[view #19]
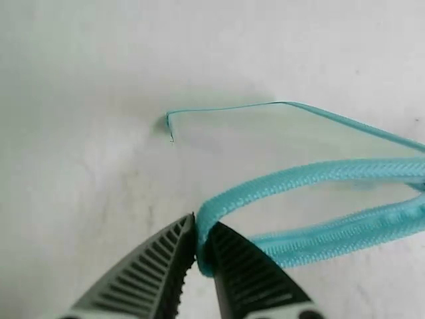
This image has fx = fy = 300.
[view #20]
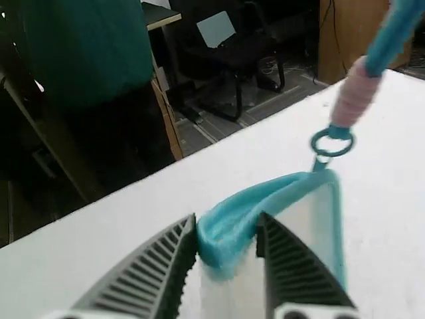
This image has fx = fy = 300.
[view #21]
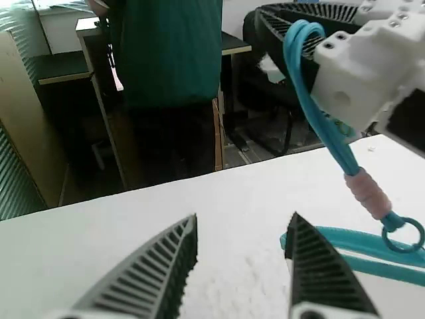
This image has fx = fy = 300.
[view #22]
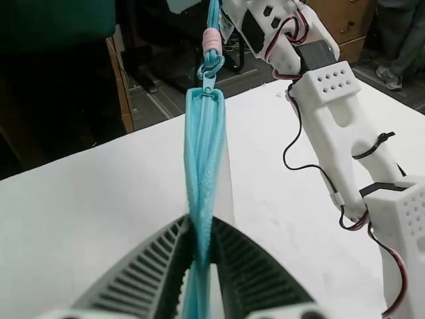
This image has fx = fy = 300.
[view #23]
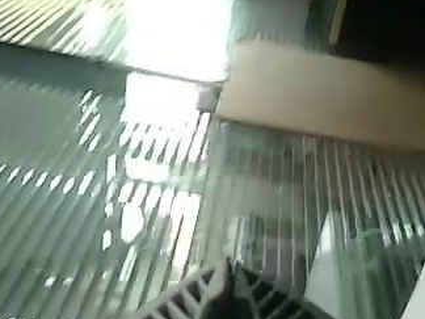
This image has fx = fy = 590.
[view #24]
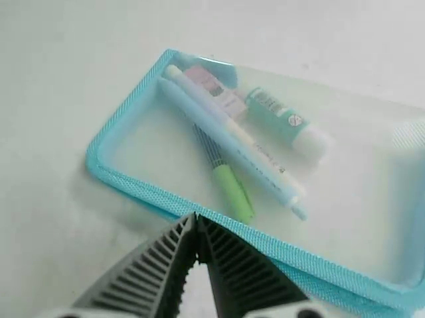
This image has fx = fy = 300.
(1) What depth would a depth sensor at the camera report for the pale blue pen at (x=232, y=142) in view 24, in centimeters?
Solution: 22.2
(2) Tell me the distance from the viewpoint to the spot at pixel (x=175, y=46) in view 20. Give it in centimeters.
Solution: 228.1
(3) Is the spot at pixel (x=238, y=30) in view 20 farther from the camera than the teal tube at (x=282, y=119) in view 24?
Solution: Yes
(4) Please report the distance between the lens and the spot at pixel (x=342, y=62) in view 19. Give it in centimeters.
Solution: 34.7
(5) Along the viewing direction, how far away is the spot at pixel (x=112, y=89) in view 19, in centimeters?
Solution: 31.2
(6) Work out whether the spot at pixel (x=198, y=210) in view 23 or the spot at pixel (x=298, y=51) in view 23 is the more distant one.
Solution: spot at pixel (x=298, y=51) in view 23
